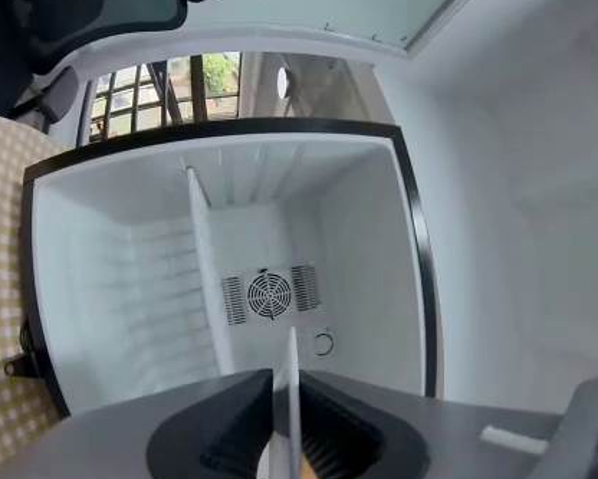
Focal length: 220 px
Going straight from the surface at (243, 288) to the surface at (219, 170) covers 21cm.
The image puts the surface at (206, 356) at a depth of 33cm.
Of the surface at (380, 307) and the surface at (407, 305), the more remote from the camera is the surface at (380, 307).
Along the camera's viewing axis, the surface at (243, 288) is 37cm out.
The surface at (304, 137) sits 21cm from the camera.
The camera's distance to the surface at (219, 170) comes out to 24cm.
